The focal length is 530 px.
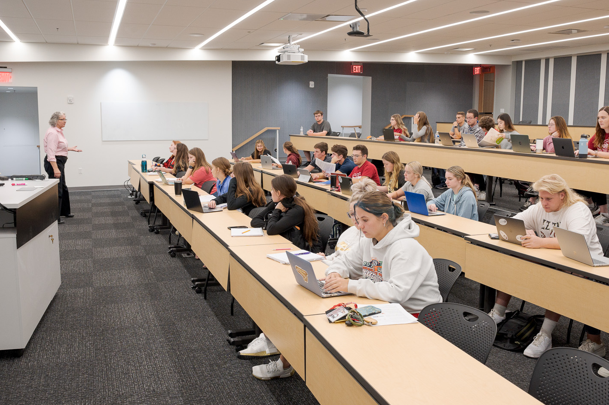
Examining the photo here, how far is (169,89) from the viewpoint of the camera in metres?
13.0

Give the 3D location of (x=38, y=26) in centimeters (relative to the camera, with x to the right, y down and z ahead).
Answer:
(-454, -301, 937)

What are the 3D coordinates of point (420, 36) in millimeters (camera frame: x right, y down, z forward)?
(2327, -3339, 10679)

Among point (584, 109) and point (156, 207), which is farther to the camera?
point (584, 109)

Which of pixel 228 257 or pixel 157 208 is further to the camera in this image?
pixel 157 208

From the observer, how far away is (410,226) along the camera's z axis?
2898 mm

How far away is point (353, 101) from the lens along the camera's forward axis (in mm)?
17447

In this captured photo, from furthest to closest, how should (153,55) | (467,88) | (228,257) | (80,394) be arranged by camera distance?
(467,88), (153,55), (228,257), (80,394)

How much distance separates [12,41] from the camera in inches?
438

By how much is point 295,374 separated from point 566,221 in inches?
84.2

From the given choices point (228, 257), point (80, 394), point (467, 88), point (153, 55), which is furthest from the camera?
point (467, 88)

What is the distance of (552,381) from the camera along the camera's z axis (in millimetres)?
2004

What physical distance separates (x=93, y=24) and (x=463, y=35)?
689 centimetres

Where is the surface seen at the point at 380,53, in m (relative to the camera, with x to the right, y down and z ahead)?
(1.96, -3.82, 13.67)

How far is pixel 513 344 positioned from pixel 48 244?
3839 mm

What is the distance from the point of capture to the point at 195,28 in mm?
9558

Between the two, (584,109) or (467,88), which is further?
(467,88)

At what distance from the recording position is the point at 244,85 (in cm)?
1379

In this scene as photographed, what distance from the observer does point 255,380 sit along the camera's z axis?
11.1 feet

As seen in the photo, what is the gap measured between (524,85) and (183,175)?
10.8 metres

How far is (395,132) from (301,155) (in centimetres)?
346

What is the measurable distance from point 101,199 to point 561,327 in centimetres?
948

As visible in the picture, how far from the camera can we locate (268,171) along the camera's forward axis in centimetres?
904
